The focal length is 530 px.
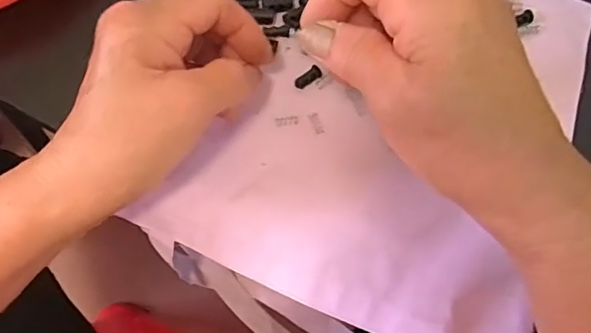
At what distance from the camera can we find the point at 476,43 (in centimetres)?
18.9

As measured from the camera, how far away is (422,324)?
0.274m

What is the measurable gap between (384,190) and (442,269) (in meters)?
0.049

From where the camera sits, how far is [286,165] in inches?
11.60

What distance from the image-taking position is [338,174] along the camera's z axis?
294 mm

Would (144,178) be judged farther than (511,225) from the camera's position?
Yes

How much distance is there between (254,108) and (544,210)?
0.160 metres

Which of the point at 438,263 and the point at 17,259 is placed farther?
the point at 438,263

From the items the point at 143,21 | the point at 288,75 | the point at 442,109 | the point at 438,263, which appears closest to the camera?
the point at 442,109

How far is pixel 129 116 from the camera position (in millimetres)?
221

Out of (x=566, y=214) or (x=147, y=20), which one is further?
(x=147, y=20)

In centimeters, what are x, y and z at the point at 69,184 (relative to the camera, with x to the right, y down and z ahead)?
(-9.9, 0.8, 22.3)

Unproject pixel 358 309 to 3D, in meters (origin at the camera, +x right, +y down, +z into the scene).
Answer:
(0.032, 0.074, 0.279)

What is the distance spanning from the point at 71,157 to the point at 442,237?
18.6cm

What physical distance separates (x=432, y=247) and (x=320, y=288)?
0.201 feet

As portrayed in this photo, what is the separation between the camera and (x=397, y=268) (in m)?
0.280

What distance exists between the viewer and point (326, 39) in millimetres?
235

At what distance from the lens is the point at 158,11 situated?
0.736ft

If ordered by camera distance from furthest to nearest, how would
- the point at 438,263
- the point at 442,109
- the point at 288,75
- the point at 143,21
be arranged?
the point at 288,75
the point at 438,263
the point at 143,21
the point at 442,109

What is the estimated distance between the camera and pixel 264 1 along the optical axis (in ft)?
1.061

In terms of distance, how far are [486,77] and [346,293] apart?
13.8cm

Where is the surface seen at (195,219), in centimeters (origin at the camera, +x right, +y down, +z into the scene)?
(-5.5, 2.9, 28.4)

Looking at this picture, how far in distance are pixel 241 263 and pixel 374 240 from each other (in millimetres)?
71
